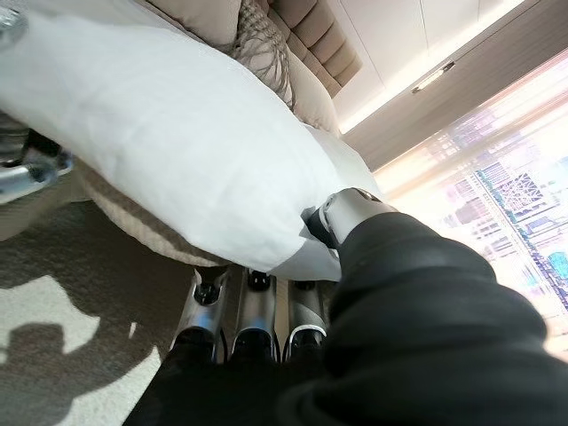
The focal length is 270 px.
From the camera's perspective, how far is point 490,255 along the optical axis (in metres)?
1.787

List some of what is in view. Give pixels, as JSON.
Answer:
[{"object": "white cloth", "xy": [159, 152]}]

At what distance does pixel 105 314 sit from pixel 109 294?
0.019m

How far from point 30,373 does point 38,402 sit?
0.022 meters

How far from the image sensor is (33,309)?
0.216 metres

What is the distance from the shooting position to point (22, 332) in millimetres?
206

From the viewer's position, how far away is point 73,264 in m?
0.247

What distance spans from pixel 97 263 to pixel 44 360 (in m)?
0.086

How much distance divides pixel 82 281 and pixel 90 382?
0.085 metres

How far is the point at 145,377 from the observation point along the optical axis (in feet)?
0.823

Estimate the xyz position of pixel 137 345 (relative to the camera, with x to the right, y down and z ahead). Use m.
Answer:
(-0.137, 0.121, 0.257)

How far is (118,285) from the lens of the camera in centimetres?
26.6

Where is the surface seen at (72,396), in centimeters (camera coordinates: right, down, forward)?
(-16.7, 14.1, 21.3)

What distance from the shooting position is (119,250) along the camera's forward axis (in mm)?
280

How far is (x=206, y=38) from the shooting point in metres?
0.864
